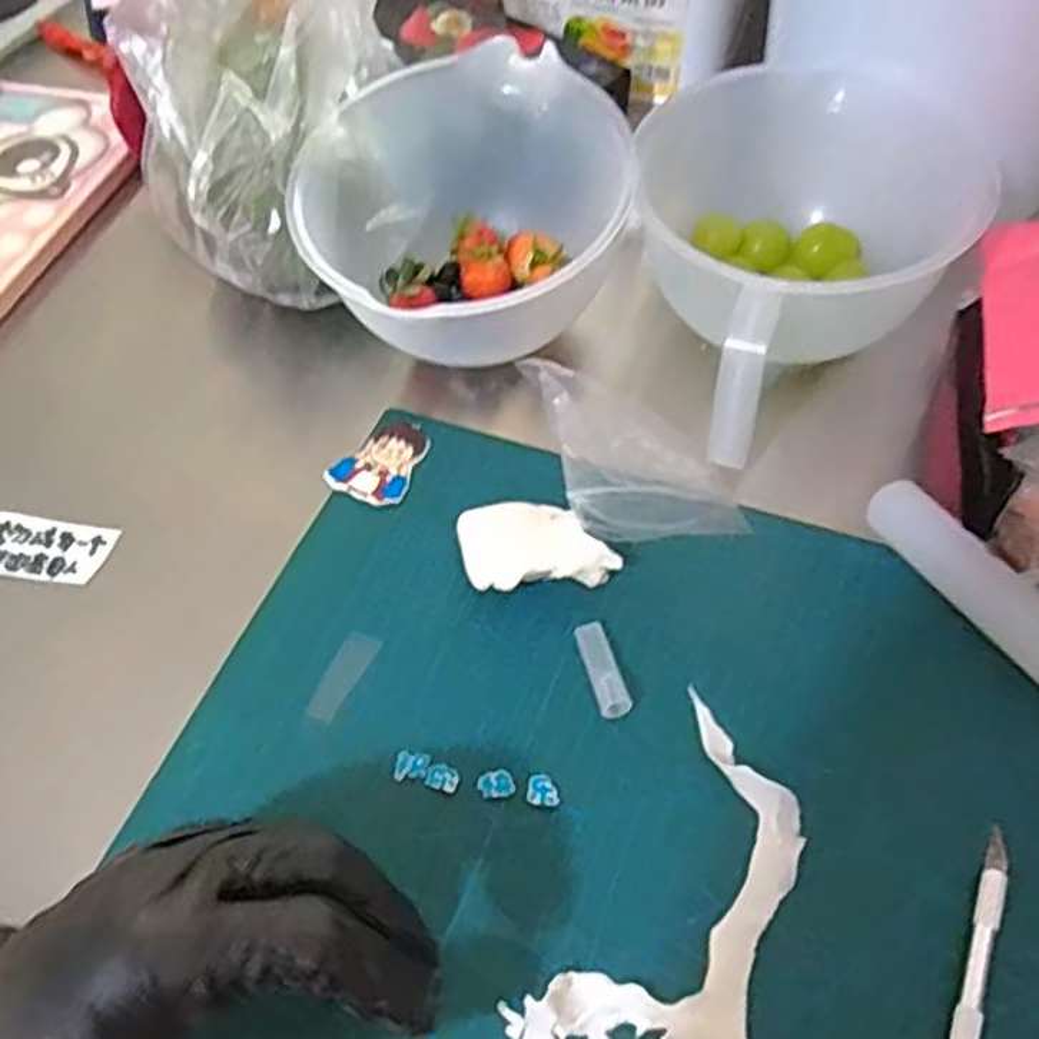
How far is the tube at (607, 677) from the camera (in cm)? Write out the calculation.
Endpoints: (584, 624), (621, 718)
Real span ≈ 4.1 cm
Apparent span = √((621 − 584)² + (718 − 624)²) = 101 px
Focal length ≈ 920 px
Distance from the camera = focal length × real span / apparent span = 920 × 4.1 / 101 = 37.3 cm
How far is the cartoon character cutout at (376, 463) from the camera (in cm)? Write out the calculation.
Endpoints: (335, 491), (418, 425)
Real span ≈ 5.2 cm
Apparent span = √((418 − 335)² + (491 − 425)²) = 106 px
Distance from the camera = focal length × real span / apparent span = 920 × 5.2 / 106 = 45.1 cm
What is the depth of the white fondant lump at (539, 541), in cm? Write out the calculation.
Endpoints: (463, 568), (622, 558)
Real span ≈ 7.0 cm
Apparent span = √((622 − 463)² + (568 − 558)²) = 159 px
Distance from the camera = focal length × real span / apparent span = 920 × 7.0 / 159 = 40.5 cm
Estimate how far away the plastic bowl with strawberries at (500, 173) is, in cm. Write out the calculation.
Endpoints: (285, 201), (635, 201)
Real span ≈ 17.5 cm
Apparent span = 635 − 285 = 350 px
Distance from the camera = focal length × real span / apparent span = 920 × 17.5 / 350 = 46.0 cm
